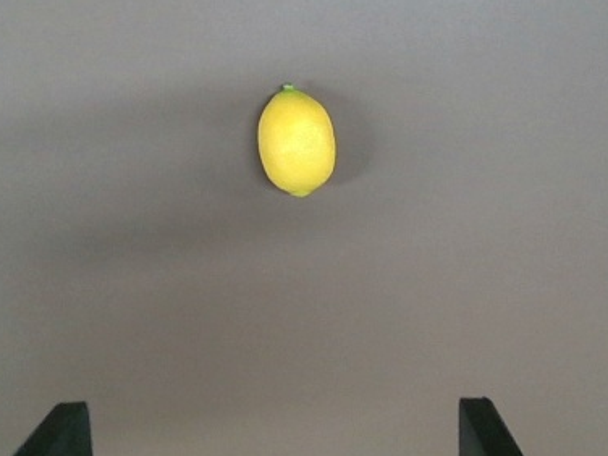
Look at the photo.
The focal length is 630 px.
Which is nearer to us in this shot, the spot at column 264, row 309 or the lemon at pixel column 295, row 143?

the lemon at pixel column 295, row 143

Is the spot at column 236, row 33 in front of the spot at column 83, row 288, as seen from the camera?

yes

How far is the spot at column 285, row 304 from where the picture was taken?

24.1in

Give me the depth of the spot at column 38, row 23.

20.6in

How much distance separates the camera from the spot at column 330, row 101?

21.3in

